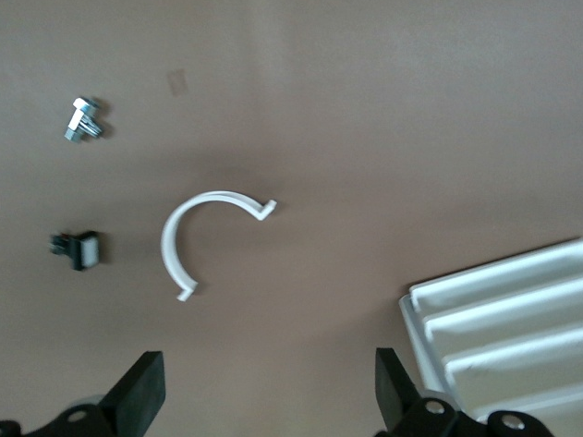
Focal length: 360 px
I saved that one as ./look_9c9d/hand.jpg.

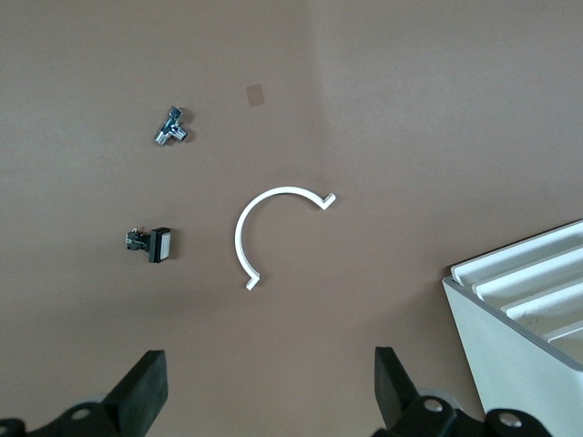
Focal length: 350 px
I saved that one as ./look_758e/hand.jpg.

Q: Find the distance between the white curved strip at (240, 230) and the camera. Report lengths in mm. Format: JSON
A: {"result_mm": 547}
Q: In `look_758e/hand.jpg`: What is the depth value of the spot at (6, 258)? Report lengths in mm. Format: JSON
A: {"result_mm": 546}
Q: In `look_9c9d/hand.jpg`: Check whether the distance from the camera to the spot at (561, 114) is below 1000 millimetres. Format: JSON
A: {"result": true}
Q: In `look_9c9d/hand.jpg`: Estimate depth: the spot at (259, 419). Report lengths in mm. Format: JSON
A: {"result_mm": 604}
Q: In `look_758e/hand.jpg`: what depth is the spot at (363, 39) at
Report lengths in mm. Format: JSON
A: {"result_mm": 524}
